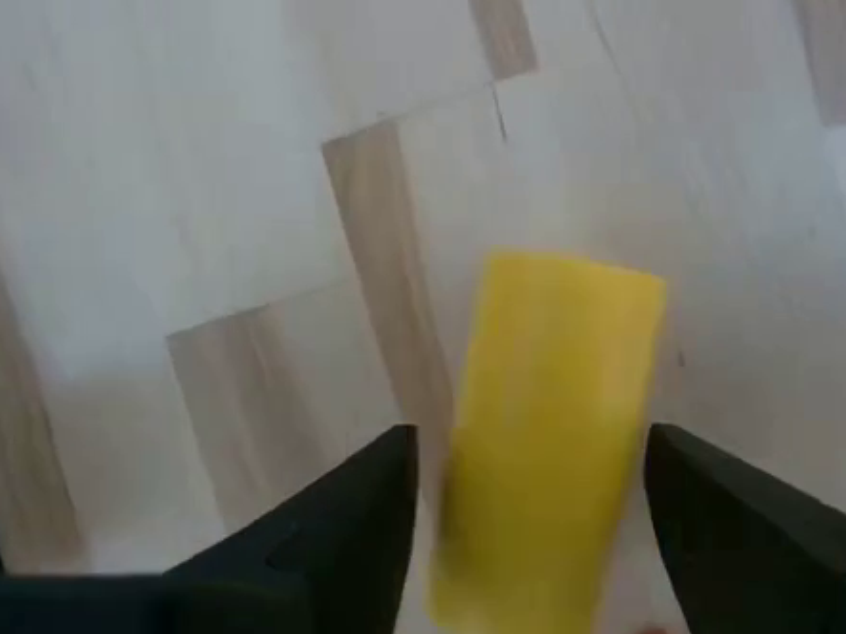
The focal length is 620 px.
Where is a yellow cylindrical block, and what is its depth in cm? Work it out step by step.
Position in the image: (550, 419)
Edges: (454, 443), (631, 474)
Apparent size = √((631 − 454)² + (474 − 443)²) = 180 px
True size ≈ 2.5 cm
Depth = focal length × true size ÷ apparent size = 620 × 2.5 ÷ 180 = 8.6 cm
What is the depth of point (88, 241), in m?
0.10
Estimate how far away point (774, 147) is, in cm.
9.4
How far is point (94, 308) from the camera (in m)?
0.10
